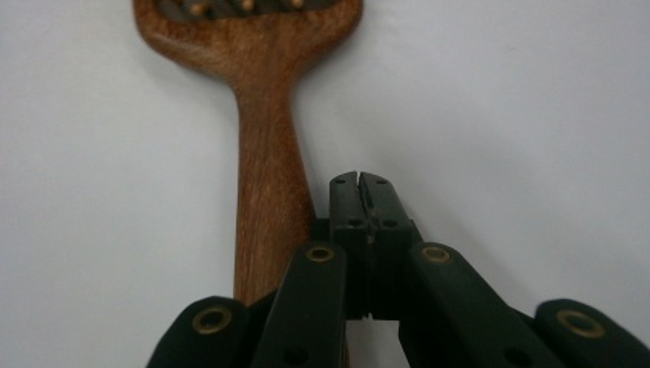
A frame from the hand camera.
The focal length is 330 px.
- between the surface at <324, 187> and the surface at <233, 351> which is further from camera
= surface at <324, 187>
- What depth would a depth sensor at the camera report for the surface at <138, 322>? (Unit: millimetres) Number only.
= 99
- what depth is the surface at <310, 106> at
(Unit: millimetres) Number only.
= 122
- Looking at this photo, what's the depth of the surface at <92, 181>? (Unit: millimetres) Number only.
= 110
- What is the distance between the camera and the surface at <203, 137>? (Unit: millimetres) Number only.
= 117
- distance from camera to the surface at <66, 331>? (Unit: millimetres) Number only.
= 98
